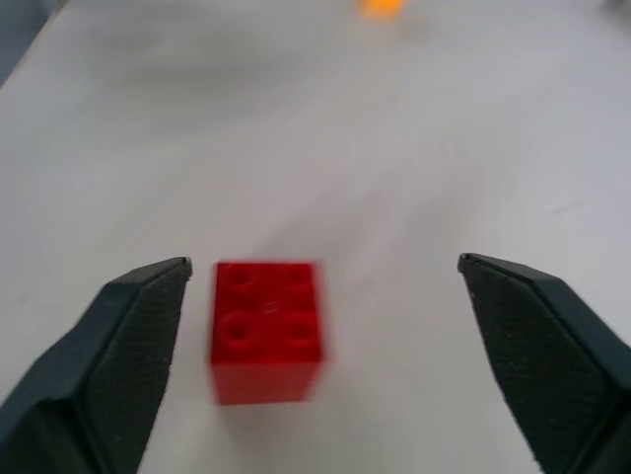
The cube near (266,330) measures 3 cm across.
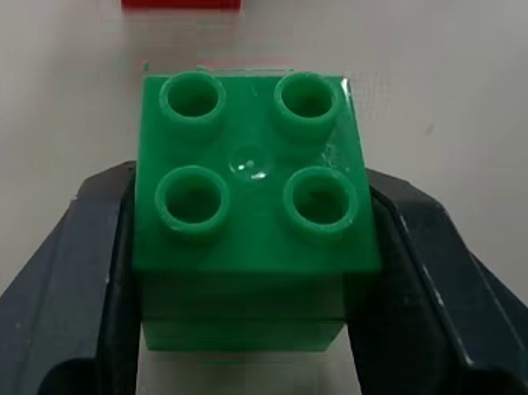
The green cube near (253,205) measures 3 cm across.
